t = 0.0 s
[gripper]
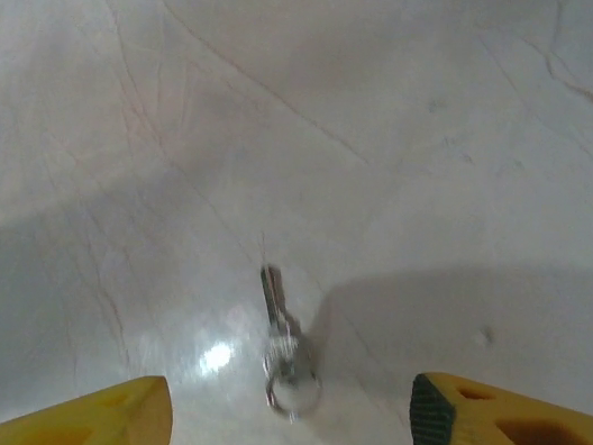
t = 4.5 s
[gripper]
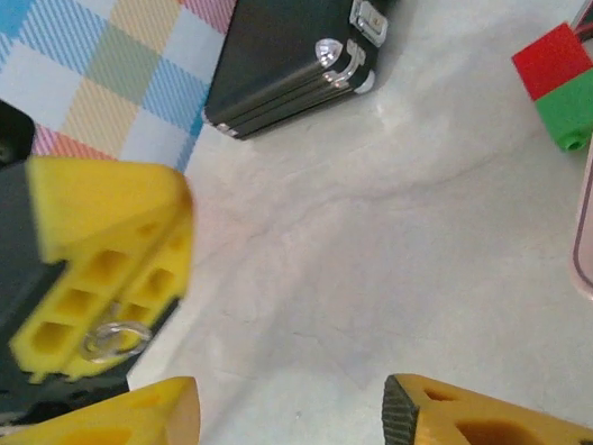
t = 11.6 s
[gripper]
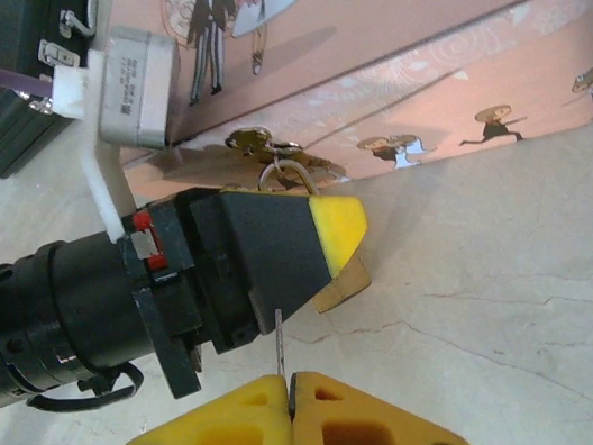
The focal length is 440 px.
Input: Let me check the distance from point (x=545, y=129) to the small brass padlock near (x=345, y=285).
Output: 10.8 cm
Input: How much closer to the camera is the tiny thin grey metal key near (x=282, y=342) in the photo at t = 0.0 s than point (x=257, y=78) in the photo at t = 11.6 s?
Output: 4.1 cm
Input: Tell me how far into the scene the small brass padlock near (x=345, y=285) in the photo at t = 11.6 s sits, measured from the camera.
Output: 21.5 cm
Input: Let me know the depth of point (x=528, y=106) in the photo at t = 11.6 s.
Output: 15.9 cm
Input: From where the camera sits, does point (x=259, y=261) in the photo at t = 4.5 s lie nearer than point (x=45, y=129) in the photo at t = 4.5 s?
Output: Yes
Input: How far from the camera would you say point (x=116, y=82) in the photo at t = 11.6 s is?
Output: 15.5 cm
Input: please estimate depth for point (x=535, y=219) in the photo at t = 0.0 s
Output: 11.1 cm
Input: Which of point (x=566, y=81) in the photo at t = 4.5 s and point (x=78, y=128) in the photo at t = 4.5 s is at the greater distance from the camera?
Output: Point (x=78, y=128) in the photo at t = 4.5 s
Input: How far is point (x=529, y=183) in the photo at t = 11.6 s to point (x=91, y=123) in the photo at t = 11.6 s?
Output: 17.2 cm
